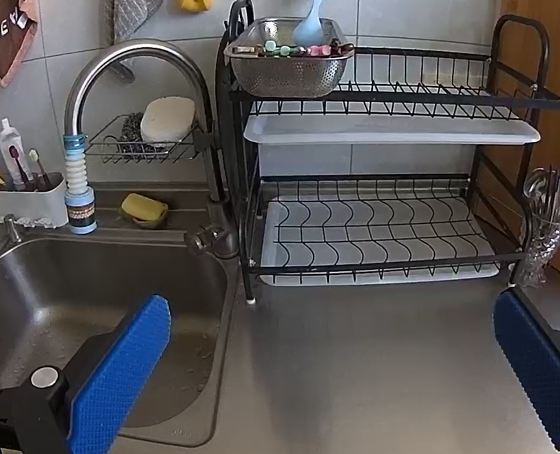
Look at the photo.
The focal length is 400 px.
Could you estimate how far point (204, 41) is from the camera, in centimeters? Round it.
60 centimeters.
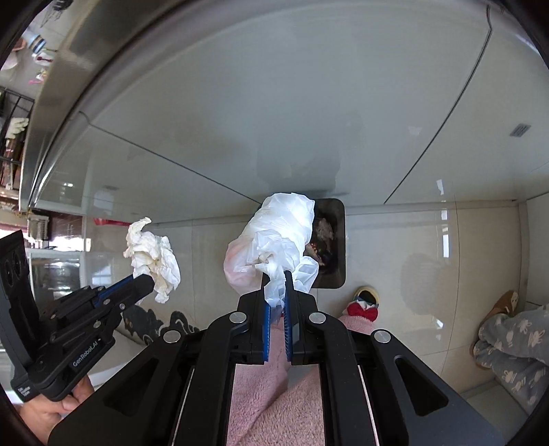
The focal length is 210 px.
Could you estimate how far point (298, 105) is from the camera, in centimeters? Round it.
16 centimeters.
